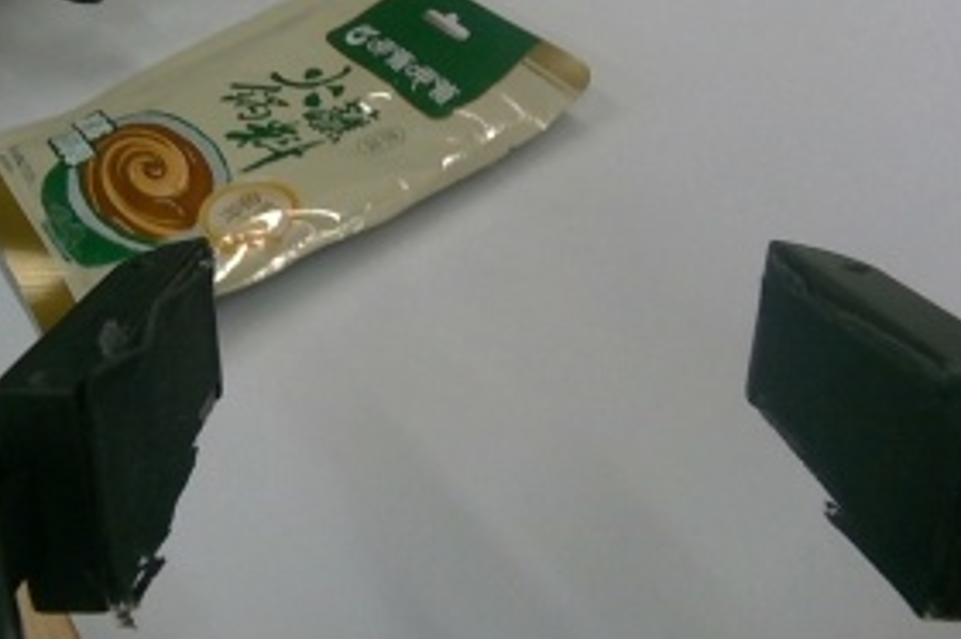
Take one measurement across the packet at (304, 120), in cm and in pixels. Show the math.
Real size: about 18.3 cm
Edges: (3, 259), (512, 26)
Apparent size = sqrt((512 - 3)^2 + (259 - 26)^2) = 560 px
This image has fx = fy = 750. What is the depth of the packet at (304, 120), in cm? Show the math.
Distance = focal length * real size / apparent size = 750 * 18.3 / 560 = 24.5 cm
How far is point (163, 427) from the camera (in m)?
0.078
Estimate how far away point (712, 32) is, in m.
0.283
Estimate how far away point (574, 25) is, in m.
0.291
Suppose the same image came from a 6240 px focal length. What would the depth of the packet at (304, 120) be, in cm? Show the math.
Distance = focal length * real size / apparent size = 6240 * 18.3 / 560 = 203.9 cm
